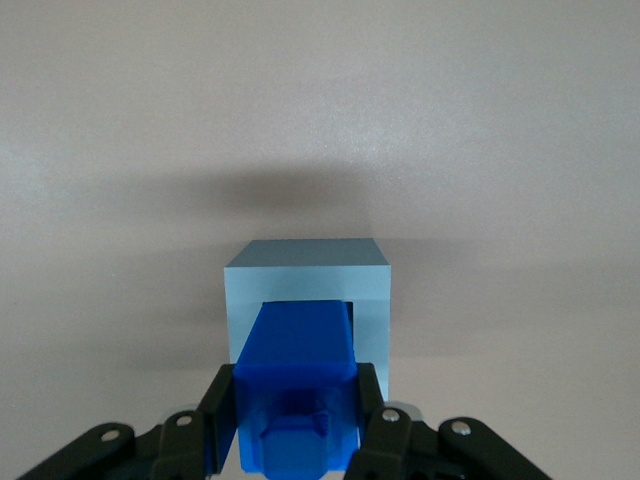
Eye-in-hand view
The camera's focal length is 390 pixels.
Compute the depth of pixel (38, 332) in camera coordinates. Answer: Its depth is about 30.2 centimeters.
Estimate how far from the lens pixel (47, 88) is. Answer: 27.0 centimeters.
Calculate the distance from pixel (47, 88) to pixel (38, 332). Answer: My estimate is 18.6 centimeters.
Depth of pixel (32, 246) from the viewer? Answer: It's roughly 29.0 centimeters from the lens.
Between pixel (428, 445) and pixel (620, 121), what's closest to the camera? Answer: Pixel (428, 445), I think.
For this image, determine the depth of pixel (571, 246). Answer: Pixel (571, 246) sits about 28.8 centimeters away.
